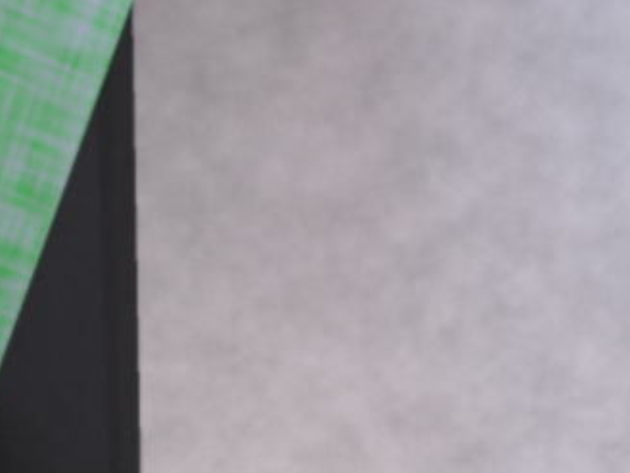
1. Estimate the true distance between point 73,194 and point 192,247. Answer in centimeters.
88.3 centimetres
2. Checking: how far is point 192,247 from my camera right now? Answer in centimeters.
102.5 centimetres
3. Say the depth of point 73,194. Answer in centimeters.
14.7 centimetres
